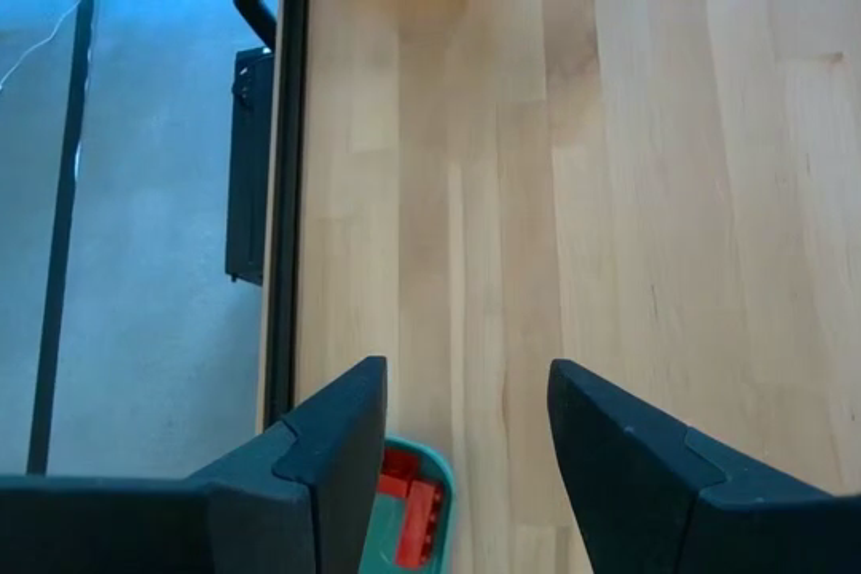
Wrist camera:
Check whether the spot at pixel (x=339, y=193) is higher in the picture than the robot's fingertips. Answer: Yes
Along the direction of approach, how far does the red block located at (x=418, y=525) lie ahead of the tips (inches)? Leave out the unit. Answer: 8.6
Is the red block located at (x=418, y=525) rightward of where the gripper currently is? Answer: No
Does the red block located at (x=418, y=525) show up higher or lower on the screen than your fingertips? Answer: Lower
